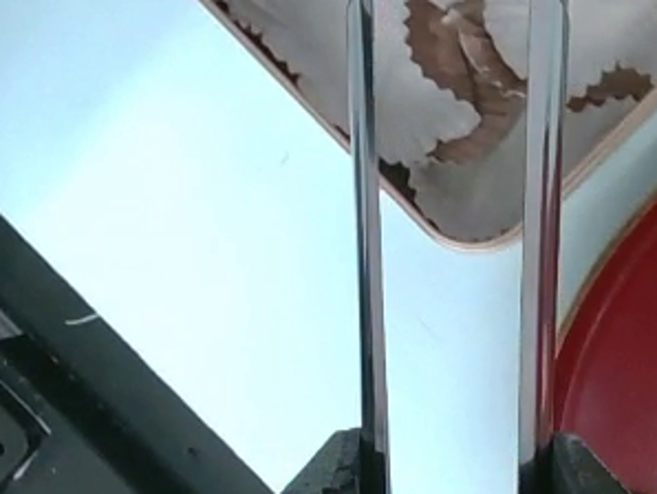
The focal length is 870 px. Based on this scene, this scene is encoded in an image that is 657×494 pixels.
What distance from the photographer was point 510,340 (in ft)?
0.991

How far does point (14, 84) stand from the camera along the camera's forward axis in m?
0.357

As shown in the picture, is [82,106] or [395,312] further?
[82,106]

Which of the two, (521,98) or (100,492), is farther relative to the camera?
(100,492)

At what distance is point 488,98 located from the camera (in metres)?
0.282

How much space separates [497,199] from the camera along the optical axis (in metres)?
0.276

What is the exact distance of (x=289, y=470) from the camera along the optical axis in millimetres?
332

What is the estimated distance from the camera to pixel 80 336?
1.178 feet

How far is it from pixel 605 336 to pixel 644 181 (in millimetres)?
54

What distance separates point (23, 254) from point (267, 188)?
10.8 centimetres

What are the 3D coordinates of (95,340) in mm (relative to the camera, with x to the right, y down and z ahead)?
(-91, 38, 357)

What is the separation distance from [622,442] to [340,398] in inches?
4.14

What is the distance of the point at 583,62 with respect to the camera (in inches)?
10.83

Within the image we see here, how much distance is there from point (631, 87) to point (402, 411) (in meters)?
0.140

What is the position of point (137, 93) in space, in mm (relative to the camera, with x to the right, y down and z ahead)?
(-69, -55, 341)

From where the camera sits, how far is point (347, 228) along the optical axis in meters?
0.319

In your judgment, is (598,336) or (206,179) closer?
(598,336)

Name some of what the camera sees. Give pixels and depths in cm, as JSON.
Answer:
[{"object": "tin", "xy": [461, 232], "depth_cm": 27.1}]
